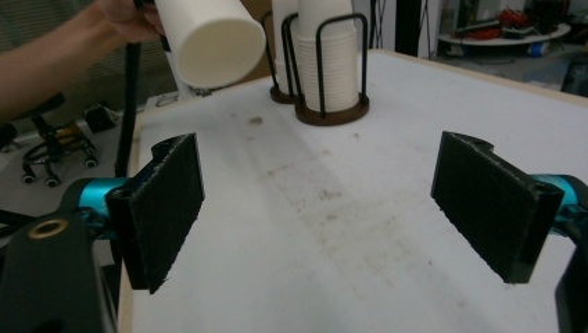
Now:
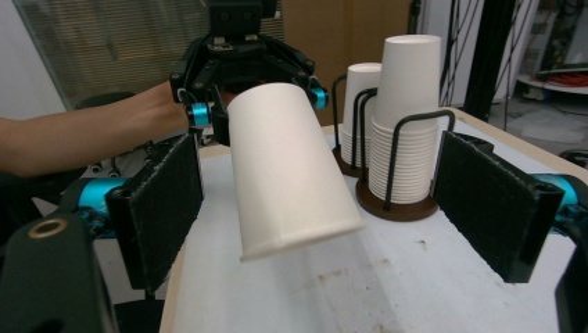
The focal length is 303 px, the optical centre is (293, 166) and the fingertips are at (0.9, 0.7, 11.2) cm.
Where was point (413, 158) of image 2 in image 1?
[338, 64]
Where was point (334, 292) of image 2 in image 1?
[283, 179]
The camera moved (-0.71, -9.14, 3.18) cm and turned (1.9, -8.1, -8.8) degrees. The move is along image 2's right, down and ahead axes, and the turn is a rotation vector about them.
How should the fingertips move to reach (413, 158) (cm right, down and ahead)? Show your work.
Same point in image 1: (338, 64)
Lens distortion: small
Without the rotation = (338, 64) rotated by (-1.9, 8.1, 8.8) degrees = (397, 83)
Disparity in y = 83 - 158 = -75 px
Pixels from centre = 83 - 166 = -83 px
Depth = (focal length * move down - pixels from centre * move ahead) / disparity = (303 * (-9.14) - (-83) * 3.18) / (-75) = (-2769.42 - (-263.94)) / (-75) = -2505.48 / (-75) = 33.4 cm
Right of the camera ~ 13.4 cm
Down from the camera ~ -0.8 cm
From the fingertips = (right, down, depth) - fingertips = (13.4, -0.8, 33.4) - (0.9, 0.7, 11.2) = (12.5, -1.5, 22.2) cm
Is that point where the fingertips would close? no
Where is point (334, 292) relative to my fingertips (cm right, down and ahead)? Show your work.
Same point in image 1: (283, 179)
Lens distortion: small
Without the rotation = (283, 179) rotated by (-1.9, 8.1, 8.8) degrees = (323, 191)
Disparity in y = 191 - 292 = -101 px
Pixels from centre = 191 - 166 = 25 px
Depth = (focal length * move down - pixels from centre * move ahead) / disparity = (303 * (-9.14) - 25 * 3.18) / (-101) = (-2769.42 - 79.5) / (-101) = -2848.92 / (-101) = 28.2 cm
Right of the camera = (x - centre x) * depth / focal length = (334 - 293) * 28.2 / 303 = 3.8 cm
Down from the camera = (y - centre y) * depth / focal length = (292 - 166) * 28.2 / 303 = 11.7 cm
From the fingertips = (right, down, depth) - fingertips = (3.8, 11.7, 28.2) - (0.9, 0.7, 11.2) = (2.9, 11.0, 17.0) cm
Is that point where the fingertips would close? no
